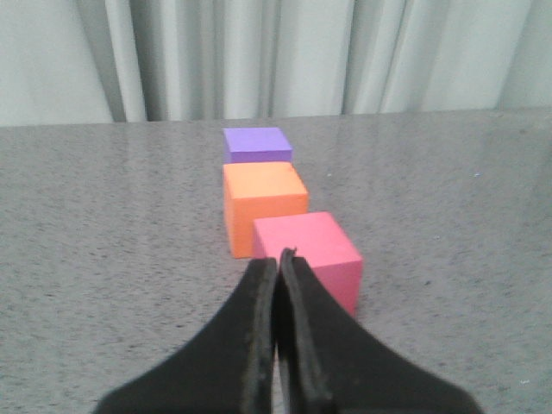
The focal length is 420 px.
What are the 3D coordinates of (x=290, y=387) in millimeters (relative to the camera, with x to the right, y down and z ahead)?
(3, 41, 87)

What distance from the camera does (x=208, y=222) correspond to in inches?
15.66

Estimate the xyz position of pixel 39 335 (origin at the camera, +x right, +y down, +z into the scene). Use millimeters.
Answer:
(-153, 95, 275)

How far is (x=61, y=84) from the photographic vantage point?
0.56 m

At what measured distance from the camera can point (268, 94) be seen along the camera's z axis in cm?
69.0

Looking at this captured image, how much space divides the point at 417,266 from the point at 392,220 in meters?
0.07

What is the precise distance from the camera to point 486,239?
0.40 metres

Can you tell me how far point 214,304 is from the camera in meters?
0.31

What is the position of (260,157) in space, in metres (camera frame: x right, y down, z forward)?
(-0.015, -0.029, 0.407)

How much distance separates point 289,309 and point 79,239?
0.32 meters

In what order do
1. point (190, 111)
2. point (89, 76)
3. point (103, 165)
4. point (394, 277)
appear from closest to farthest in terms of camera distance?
point (394, 277) < point (103, 165) < point (89, 76) < point (190, 111)

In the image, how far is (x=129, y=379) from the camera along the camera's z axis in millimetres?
250

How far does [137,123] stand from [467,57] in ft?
1.82

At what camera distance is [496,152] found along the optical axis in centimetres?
58.7

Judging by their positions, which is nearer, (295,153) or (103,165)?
(103,165)

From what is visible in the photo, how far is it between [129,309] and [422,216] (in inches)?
11.29

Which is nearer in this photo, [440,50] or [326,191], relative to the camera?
[326,191]

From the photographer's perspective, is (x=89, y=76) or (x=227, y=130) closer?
(x=227, y=130)

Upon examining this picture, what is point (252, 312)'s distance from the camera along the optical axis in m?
0.09

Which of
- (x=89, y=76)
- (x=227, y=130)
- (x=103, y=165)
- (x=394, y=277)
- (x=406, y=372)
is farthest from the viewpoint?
(x=89, y=76)

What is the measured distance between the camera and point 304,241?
0.921ft

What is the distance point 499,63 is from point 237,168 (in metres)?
0.59

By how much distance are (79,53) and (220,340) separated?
0.57m
